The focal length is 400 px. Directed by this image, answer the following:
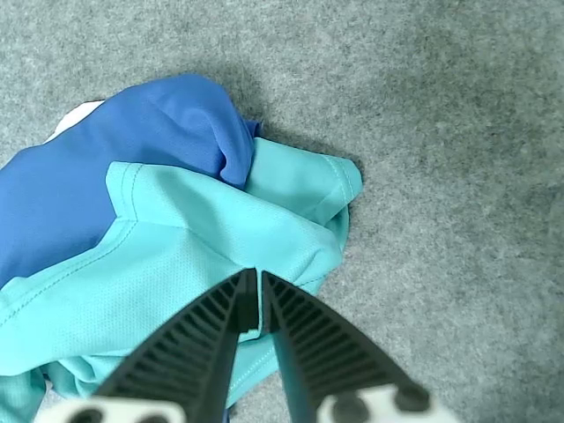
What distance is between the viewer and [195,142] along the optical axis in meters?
0.23

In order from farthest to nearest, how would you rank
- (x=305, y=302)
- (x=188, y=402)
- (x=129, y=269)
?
(x=129, y=269)
(x=305, y=302)
(x=188, y=402)

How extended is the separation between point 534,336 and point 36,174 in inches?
12.54

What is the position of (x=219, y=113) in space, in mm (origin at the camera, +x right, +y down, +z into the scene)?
(-34, -56, 224)

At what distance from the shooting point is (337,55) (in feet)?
0.83

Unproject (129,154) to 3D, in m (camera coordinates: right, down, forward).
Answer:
(-0.092, -0.035, 0.241)

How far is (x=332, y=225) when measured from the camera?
247 millimetres

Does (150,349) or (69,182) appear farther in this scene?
(69,182)

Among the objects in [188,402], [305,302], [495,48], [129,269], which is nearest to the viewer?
[188,402]

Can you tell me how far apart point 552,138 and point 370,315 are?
150mm

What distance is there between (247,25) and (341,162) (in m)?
0.11

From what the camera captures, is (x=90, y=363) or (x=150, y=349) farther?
(x=90, y=363)

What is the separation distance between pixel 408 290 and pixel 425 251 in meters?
0.03

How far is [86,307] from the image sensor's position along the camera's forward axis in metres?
0.20

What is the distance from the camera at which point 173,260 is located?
0.667 feet

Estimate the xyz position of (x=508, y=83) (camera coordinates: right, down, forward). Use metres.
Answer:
(0.133, -0.076, 0.234)

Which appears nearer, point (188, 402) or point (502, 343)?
point (188, 402)

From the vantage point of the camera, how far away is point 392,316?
0.26 metres

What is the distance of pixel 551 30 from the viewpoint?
8.94 inches

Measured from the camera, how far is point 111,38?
0.950 feet

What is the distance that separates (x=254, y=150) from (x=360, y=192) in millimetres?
74

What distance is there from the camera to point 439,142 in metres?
0.24

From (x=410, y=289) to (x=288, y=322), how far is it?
0.17 metres
